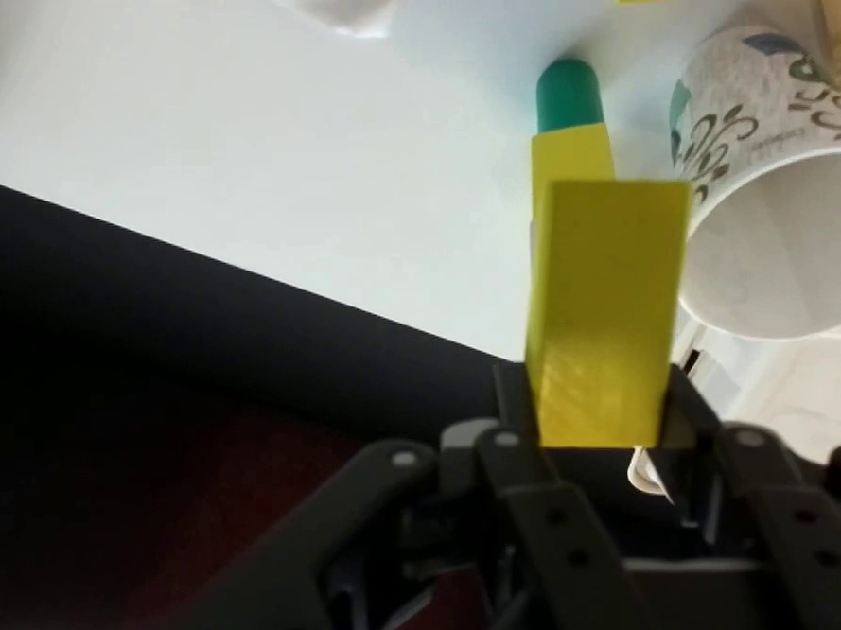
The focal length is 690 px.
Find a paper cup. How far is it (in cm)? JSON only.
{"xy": [820, 204], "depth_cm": 29.1}
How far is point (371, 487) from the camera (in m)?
0.112
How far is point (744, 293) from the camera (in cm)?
28.2
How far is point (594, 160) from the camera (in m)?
0.254
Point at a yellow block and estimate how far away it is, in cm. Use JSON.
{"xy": [615, 223], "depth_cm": 14.2}
